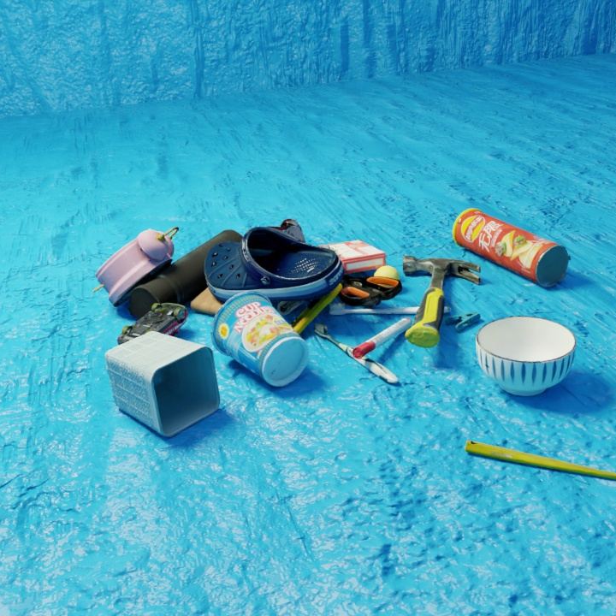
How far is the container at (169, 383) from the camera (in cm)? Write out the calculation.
Opposite edges: (110, 385), (218, 386)
True size across the view ≈ 13.0 cm
Size in pixels = √((218 - 110)² + (386 - 385)²) = 108 px
Focal length ≈ 790 px
Distance = focal length · true size / size in pixels = 790 · 13.0 / 108 = 95.1 cm
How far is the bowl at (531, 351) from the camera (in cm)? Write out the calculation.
Opposite edges: (476, 355), (574, 355)
True size across the view ≈ 11.9 cm
Size in pixels = 574 - 476 = 98 px
Distance = focal length · true size / size in pixels = 790 · 11.9 / 98 = 95.9 cm
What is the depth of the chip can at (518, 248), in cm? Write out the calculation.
Opposite edges: (453, 223), (566, 272)
True size across the view ≈ 20.1 cm
Size in pixels = √((566 - 453)² + (272 - 223)²) = 123 px
Distance = focal length · true size / size in pixels = 790 · 20.1 / 123 = 129.1 cm
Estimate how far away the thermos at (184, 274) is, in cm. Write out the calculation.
Opposite edges: (130, 312), (241, 238)
True size across the view ≈ 21.6 cm
Size in pixels = √((241 - 130)² + (312 - 238)²) = 133 px
Distance = focal length · true size / size in pixels = 790 · 21.6 / 133 = 128.3 cm
